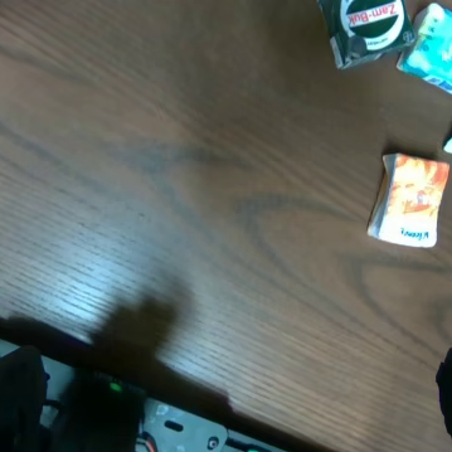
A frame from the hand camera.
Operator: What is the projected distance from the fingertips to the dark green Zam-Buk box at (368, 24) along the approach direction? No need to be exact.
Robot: 296mm
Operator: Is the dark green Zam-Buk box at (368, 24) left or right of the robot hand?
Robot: right
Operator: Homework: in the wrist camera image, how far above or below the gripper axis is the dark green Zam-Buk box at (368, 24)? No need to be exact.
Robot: up 75mm
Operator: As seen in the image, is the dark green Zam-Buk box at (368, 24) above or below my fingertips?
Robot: above
